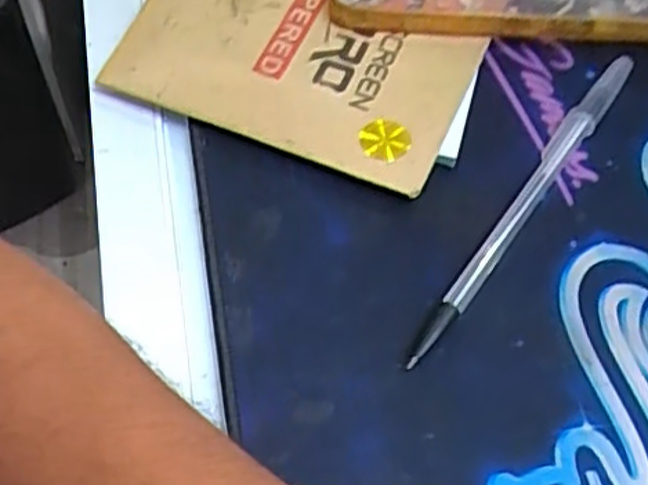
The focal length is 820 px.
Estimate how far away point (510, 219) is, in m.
0.30
